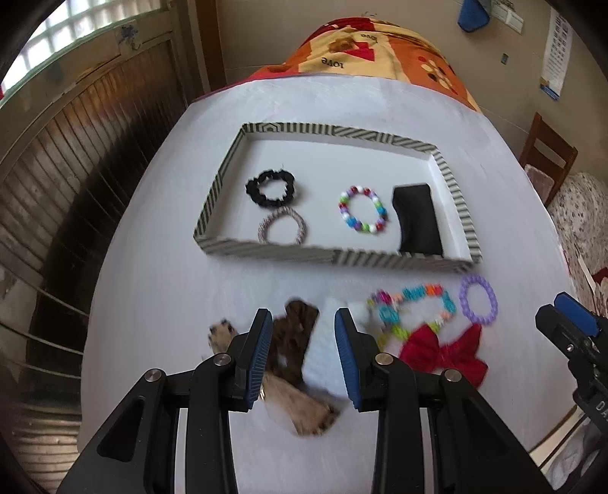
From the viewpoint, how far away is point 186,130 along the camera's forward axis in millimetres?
374

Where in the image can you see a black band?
(418, 220)

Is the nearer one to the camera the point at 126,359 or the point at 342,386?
the point at 342,386

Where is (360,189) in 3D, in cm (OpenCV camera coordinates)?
(7.6, -8.7, 29.8)

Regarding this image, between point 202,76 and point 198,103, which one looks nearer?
point 198,103

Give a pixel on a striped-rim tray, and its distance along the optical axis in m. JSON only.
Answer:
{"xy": [266, 252], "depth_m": 0.235}

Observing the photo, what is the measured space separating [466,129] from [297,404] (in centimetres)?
61.2

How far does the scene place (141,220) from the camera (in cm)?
27.3

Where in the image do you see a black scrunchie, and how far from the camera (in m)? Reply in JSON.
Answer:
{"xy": [271, 188], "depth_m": 0.300}

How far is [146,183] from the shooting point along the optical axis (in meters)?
0.308

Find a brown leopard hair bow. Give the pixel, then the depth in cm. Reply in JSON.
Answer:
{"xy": [293, 350], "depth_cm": 19.0}

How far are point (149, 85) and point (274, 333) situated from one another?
1.971ft

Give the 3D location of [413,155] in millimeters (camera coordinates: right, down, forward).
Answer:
(191, -172, 349)

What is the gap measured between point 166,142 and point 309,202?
32.0 cm

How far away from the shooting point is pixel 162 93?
411mm

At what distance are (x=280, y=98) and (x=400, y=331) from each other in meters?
0.446

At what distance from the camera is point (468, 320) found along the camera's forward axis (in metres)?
0.220

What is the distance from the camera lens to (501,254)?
266mm

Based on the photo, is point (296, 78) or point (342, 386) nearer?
point (342, 386)

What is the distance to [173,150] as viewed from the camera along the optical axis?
0.346 m

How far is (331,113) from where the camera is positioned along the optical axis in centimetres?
37.9

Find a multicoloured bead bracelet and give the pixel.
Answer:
[363,214]

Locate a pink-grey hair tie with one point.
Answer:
(283, 228)
